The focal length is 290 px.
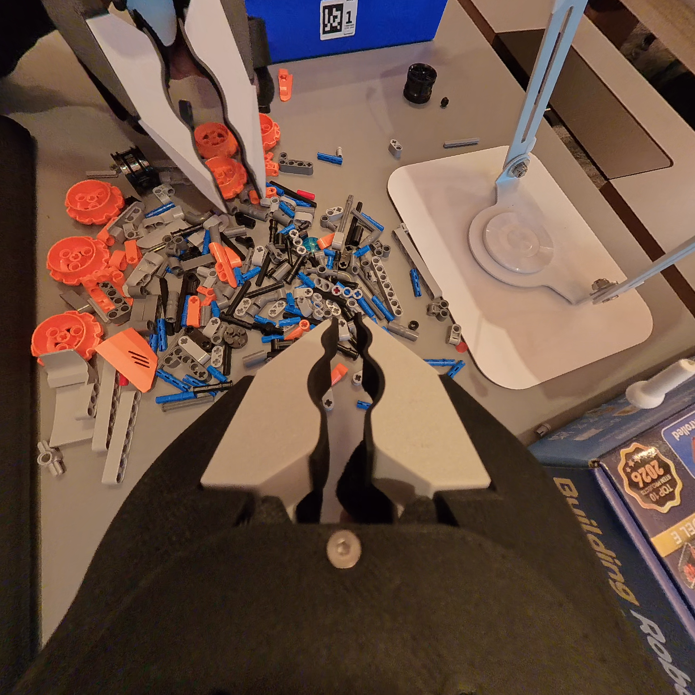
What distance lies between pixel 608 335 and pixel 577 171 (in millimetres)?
186

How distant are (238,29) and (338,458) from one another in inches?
10.38

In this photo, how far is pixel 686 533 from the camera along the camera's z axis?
13.6 centimetres

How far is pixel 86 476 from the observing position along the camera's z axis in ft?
0.573

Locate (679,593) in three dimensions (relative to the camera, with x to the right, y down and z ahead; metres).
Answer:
(0.148, 0.110, 0.130)

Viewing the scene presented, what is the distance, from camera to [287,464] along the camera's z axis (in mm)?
67

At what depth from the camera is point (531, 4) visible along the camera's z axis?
40.7 centimetres

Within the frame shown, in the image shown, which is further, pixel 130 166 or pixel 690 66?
pixel 130 166

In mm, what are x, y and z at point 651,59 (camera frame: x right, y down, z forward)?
(1615, -1531, 1552)

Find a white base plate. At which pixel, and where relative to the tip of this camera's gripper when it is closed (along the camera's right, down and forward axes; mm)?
[564,338], offset (172, 8, 79)

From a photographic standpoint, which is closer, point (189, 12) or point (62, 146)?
point (189, 12)

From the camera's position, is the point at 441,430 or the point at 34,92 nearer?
the point at 441,430

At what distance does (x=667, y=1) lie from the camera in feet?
0.343

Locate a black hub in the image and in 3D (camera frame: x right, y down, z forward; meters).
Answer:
(419, 83), at (0.074, -0.271, 0.298)

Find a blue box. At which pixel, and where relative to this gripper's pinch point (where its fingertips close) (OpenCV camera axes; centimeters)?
(293,30), offset (-5.5, -30.7, 14.3)

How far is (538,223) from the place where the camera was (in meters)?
0.257

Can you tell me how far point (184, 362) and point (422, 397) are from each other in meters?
0.171

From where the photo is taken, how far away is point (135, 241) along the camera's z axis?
223 mm

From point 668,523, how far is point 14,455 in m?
0.340

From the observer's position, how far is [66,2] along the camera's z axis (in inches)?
5.56
